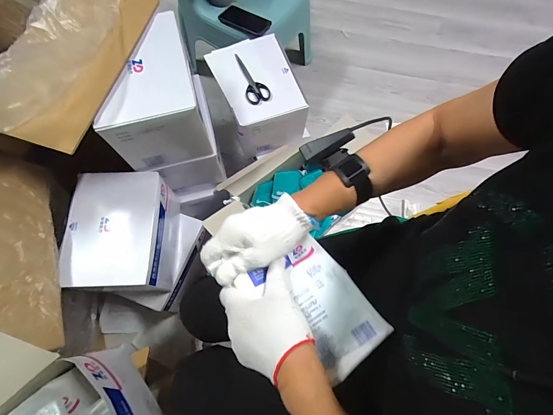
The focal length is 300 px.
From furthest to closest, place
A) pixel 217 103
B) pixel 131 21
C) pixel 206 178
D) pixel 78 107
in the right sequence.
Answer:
pixel 217 103
pixel 206 178
pixel 131 21
pixel 78 107

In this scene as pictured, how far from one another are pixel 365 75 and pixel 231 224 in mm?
1274

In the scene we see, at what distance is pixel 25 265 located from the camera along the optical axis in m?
0.561

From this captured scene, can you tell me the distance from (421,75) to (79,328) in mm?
1613

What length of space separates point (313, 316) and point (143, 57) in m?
0.599

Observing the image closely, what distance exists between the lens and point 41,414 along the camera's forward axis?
413mm

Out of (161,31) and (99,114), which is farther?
(161,31)

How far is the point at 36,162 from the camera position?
2.167ft

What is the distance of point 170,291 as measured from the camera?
797 mm

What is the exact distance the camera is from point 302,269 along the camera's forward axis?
0.377 meters

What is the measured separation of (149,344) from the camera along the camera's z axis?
2.990 feet

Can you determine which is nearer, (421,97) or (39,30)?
(39,30)

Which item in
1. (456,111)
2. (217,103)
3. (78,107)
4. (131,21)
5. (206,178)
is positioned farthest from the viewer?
(217,103)

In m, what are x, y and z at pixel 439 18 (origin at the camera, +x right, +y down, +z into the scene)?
(0.830, -0.964, 1.531)

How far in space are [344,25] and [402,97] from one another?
1.632ft

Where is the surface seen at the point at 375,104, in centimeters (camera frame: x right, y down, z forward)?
(42.4, -43.7, 127.9)

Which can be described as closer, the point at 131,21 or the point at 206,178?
the point at 131,21

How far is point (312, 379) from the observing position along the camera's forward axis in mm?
274

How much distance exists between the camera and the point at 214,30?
3.345 ft

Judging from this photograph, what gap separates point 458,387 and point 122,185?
0.733 meters

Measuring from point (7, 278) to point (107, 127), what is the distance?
32.0cm

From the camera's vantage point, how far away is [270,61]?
859 millimetres

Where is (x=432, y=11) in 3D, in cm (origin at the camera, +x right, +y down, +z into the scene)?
(80.2, -100.8, 154.7)
